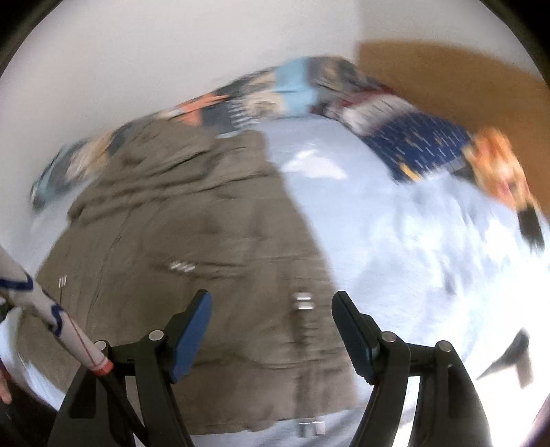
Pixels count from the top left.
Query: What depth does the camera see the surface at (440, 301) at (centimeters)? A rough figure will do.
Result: Approximately 17 centimeters.
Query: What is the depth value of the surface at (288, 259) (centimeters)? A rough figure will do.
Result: Estimated at 20 centimeters.
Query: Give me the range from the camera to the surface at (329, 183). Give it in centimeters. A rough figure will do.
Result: 35 centimeters or so.
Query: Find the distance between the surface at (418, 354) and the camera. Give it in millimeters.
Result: Depth: 60 millimeters.
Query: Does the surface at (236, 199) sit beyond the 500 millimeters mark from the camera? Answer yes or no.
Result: No.
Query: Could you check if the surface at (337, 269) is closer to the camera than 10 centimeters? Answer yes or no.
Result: No.
